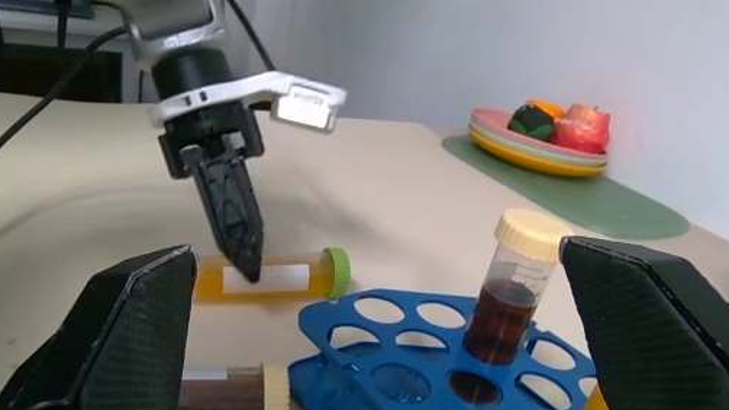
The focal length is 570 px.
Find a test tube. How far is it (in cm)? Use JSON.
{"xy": [525, 258], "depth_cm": 25.3}
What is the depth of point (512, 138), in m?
0.744
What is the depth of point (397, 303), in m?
0.317
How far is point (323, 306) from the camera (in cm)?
29.2
